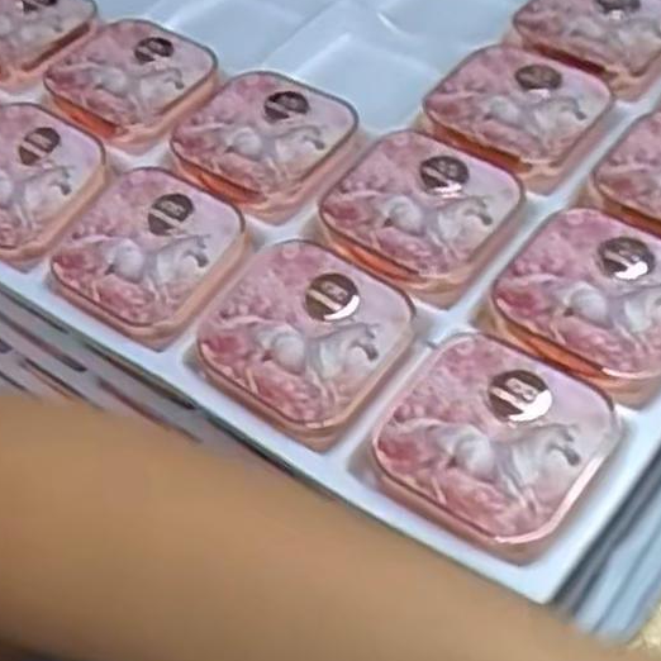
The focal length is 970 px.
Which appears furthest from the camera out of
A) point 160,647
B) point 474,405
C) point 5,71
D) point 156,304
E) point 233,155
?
point 5,71

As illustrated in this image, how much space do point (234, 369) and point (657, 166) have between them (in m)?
0.215

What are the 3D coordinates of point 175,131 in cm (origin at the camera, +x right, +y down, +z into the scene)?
(-7.7, -9.7, 48.4)

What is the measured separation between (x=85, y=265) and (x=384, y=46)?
23.2 cm

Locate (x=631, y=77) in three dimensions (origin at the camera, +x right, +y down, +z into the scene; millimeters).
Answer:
(148, -125, 523)

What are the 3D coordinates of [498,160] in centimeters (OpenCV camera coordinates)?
(7.5, -7.7, 46.8)

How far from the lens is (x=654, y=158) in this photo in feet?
1.542

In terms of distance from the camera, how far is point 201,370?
414 mm

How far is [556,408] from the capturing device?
37.7 centimetres

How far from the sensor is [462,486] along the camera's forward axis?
14.25 inches

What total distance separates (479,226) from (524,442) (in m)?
0.113

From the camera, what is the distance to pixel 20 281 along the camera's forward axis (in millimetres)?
458

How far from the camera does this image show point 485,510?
35.5 centimetres

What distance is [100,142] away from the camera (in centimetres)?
48.4

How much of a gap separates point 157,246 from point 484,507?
0.623 feet

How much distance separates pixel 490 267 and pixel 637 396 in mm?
81

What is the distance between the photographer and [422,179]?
45.9cm

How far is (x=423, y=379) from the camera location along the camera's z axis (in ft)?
1.286

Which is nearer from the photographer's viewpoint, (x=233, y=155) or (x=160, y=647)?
(x=160, y=647)

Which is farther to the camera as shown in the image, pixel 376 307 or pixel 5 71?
pixel 5 71

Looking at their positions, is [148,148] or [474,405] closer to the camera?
[474,405]

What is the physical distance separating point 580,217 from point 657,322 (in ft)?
0.202

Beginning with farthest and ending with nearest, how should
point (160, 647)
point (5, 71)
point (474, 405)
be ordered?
point (5, 71) → point (474, 405) → point (160, 647)
